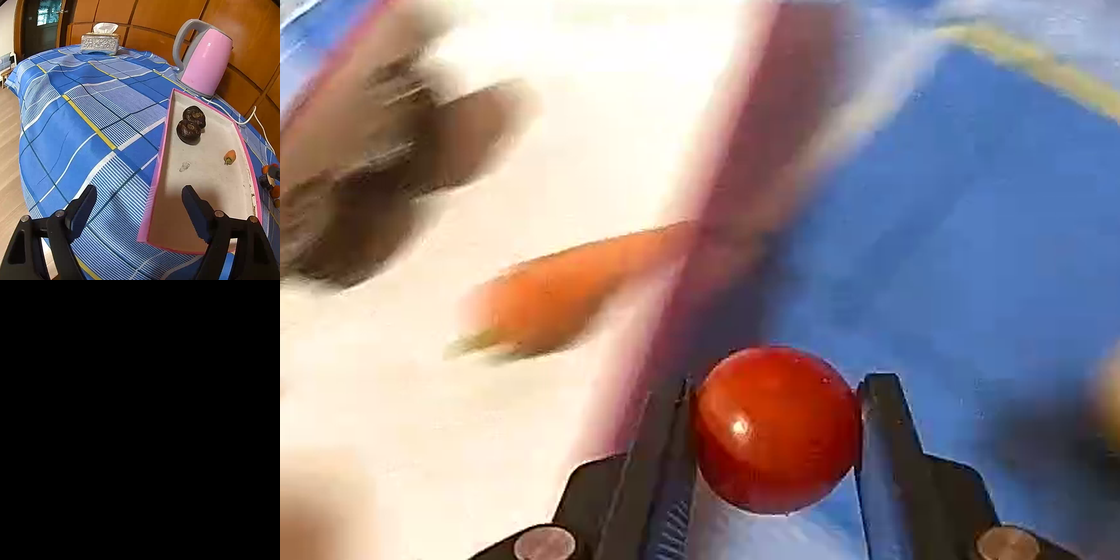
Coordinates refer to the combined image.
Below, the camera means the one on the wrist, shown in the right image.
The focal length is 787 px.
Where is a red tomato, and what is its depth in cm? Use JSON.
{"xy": [779, 427], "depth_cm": 10.8}
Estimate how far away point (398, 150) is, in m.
0.241
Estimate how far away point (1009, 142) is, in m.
0.228
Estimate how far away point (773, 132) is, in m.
0.245
